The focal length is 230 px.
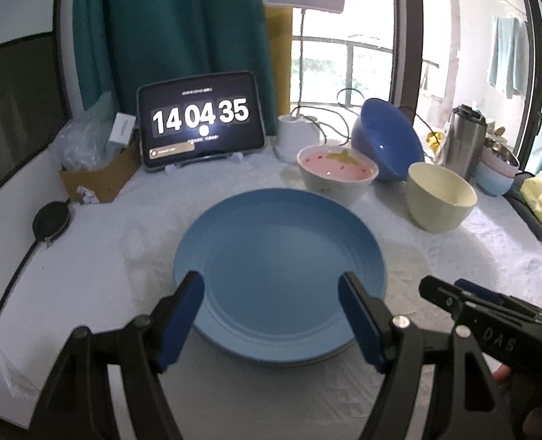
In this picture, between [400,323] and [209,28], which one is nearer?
[400,323]

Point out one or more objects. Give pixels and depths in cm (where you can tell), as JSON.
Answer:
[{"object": "black round pouch", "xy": [52, 220]}, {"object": "cardboard box", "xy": [97, 177], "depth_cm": 29.7}, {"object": "tilted dark blue bowl", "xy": [387, 139], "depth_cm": 39.4}, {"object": "tablet clock", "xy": [201, 121], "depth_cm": 40.5}, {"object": "blue plate", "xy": [278, 264], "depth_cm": 23.5}, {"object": "cream bowl", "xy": [440, 200], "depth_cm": 23.0}]

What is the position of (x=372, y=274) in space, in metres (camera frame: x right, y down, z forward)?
(0.094, 0.051, 0.195)

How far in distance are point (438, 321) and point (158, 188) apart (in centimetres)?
44.6

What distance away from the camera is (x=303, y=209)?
0.270 metres

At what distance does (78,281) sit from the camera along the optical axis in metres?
0.207

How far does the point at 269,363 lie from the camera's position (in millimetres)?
137

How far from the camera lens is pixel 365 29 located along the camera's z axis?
4.588 ft

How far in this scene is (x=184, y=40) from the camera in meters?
0.349

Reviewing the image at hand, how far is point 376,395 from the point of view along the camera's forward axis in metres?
0.134

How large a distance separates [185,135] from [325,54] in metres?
1.852

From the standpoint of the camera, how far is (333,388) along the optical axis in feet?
0.473

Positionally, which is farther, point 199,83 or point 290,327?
point 199,83

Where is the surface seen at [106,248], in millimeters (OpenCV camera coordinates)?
(-222, 40, 253)

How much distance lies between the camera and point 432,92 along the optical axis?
164.9 centimetres

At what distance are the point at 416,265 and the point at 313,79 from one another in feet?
6.557

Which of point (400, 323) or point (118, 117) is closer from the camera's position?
point (400, 323)

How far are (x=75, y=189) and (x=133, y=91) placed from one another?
10.59 inches
